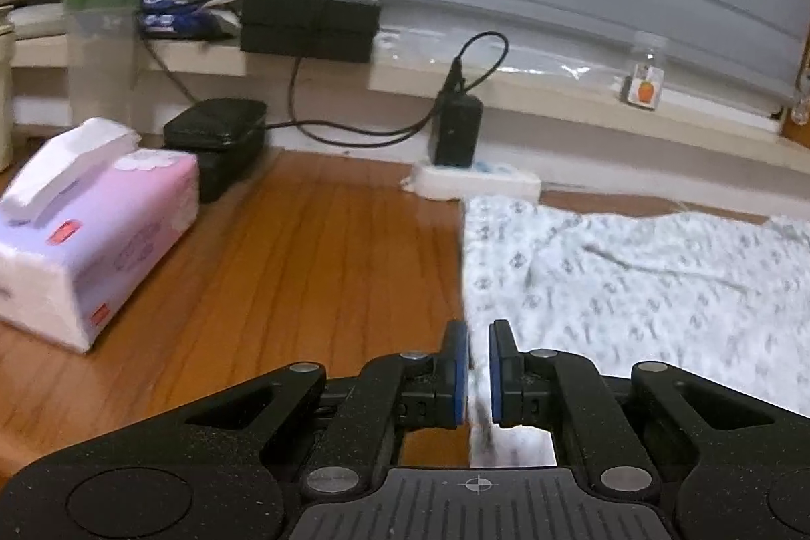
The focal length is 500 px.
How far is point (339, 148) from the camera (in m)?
0.547
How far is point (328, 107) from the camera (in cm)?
52.8
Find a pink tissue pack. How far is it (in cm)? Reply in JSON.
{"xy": [81, 236], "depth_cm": 20.0}
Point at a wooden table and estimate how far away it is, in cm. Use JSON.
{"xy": [308, 262], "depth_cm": 33.9}
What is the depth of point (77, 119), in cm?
35.9
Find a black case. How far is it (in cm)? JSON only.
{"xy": [218, 139], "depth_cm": 38.2}
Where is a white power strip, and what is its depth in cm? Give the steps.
Position in the image: (475, 179)
Edges: (403, 180), (541, 189)
Apparent size = √((541 - 403)² + (189 - 180)²) = 138 px
Actual size ≈ 14.0 cm
Distance from the camera = focal length · actual size / apparent size = 500 · 14.0 / 138 = 50.7 cm
